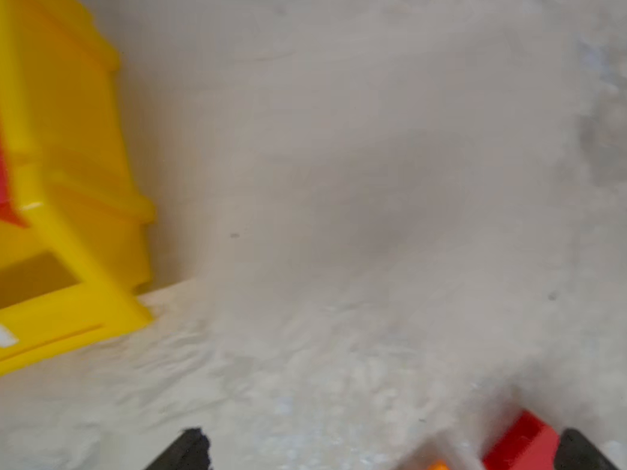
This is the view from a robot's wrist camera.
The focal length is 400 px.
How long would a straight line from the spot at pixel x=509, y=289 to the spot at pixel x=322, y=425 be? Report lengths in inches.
Around 4.3 in, point to point.
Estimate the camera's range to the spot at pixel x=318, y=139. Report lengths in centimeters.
I'd say 22.3 cm.
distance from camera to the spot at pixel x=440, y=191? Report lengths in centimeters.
It's roughly 20.3 cm from the lens.
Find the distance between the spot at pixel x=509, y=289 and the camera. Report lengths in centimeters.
Maybe 18.6 cm.
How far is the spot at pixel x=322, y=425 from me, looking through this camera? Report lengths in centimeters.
Looks like 19.5 cm.
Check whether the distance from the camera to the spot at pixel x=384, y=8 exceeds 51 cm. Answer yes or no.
No.
